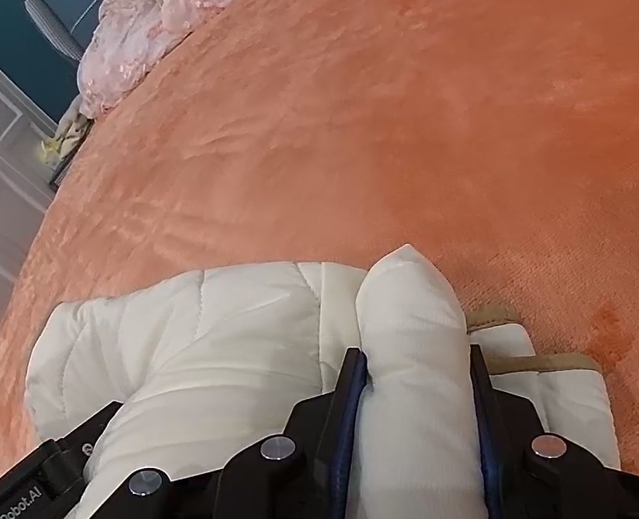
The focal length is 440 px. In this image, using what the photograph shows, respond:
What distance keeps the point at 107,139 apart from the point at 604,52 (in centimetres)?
95.9

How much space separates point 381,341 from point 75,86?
2024 millimetres

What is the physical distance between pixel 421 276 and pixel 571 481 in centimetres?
6.7

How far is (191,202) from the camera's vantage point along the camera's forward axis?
32.1cm

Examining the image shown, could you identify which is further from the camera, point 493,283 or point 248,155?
point 248,155

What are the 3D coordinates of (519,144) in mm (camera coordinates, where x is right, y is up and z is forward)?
(73, 43, 149)

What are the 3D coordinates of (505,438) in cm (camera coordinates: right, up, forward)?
(3.4, -3.4, 7.4)

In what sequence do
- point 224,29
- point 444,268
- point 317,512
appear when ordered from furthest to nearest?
point 224,29 → point 444,268 → point 317,512

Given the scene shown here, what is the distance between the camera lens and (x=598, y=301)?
0.101m

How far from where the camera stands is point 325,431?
0.278 feet

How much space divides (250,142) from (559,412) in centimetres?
27.2

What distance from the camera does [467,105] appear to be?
0.181 metres

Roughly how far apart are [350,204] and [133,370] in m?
0.115

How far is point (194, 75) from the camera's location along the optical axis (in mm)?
631

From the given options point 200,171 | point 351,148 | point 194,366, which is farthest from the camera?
point 200,171

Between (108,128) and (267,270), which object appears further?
(108,128)

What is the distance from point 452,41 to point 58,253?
0.614 meters

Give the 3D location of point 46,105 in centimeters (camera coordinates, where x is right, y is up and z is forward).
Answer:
(-133.2, 68.9, 173.2)

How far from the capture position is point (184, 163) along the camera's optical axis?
38.6 centimetres

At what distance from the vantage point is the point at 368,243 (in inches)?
6.77

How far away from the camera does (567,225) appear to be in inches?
4.71

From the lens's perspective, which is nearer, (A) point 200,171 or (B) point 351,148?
(B) point 351,148

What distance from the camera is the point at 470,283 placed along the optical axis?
5.20 inches
